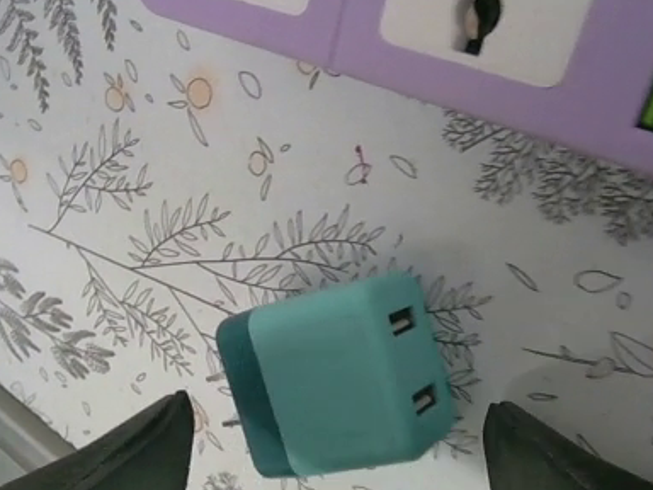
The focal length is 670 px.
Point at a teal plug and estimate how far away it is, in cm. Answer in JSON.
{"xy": [334, 371], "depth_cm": 14.2}
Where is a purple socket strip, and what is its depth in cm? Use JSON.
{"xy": [563, 7], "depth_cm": 9.9}
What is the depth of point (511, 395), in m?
0.150
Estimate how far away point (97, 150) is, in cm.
20.5
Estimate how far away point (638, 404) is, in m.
0.135
